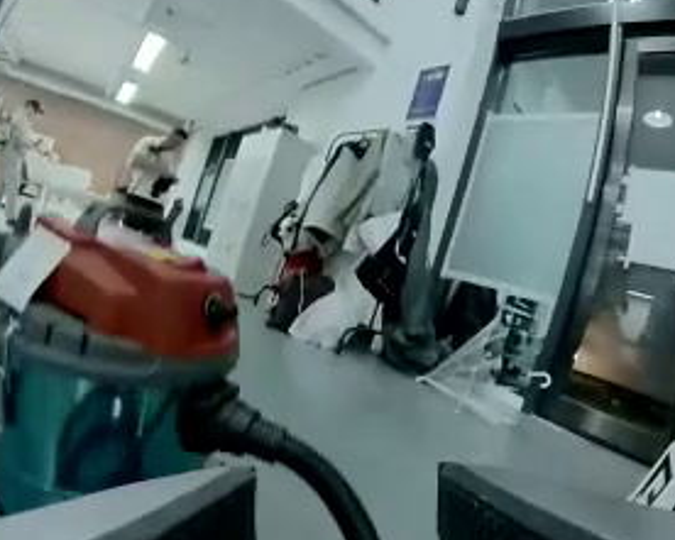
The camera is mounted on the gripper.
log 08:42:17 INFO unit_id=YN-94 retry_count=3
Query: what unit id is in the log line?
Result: it's YN-94
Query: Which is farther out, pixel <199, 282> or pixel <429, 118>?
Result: pixel <429, 118>
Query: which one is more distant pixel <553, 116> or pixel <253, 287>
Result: pixel <253, 287>
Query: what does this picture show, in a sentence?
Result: it's a tilted indoor view of a red and teal vacuum cleaner in front of a rack of coats and bags, with glass doors to the right and people in the background.
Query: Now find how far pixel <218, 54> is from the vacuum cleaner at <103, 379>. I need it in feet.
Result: 16.0
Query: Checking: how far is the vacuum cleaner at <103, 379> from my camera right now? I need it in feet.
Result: 1.0
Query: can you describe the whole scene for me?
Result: a red vacuum cleaner with a see-through teal tank and a black hose sits close to the camera on a grey floor, with the gripper's jaws at the bottom edge. behind it, coats and bags hang and pile up by a white wall, next to a dark-framed glass door. a couple of people in light tops are further back on the left, in a brightly lit room.
